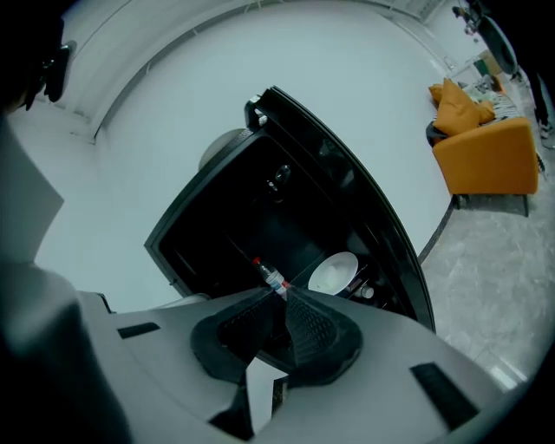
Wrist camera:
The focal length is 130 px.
Q: Depth-wise, which is further back, the spot at x=163, y=205 or the spot at x=381, y=205?
A: the spot at x=163, y=205
Q: How far from the camera would you say the spot at x=342, y=159 is? (Unit: centimetres) Round it. Write numbers in words.
A: sixteen centimetres
Q: In this picture, how far from the camera is the spot at x=193, y=185? (Unit: centimetres) Round it. Write numbers in words.
A: twenty-one centimetres
Q: farther from camera: the spot at x=380, y=205 or the spot at x=185, y=120?
A: the spot at x=185, y=120
Q: Guess how far the spot at x=354, y=180 is from the lens. (Unit: centimetres) Round it. Write numbers in words.
A: sixteen centimetres
Q: What is the distance between the spot at x=163, y=205 and the spot at x=342, y=159, measured point to point? (Unit: centimetres) Round it. Write numbers in words.
A: seventy-four centimetres
